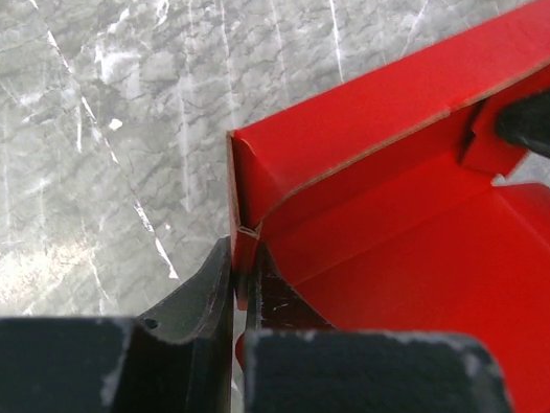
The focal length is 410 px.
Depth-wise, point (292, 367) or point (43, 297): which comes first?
point (292, 367)
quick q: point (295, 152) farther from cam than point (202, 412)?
yes
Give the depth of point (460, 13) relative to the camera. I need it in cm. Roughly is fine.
30cm
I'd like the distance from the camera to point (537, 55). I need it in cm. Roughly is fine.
12cm
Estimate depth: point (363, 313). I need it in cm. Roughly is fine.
16cm
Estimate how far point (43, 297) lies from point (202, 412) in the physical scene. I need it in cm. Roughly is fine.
16cm
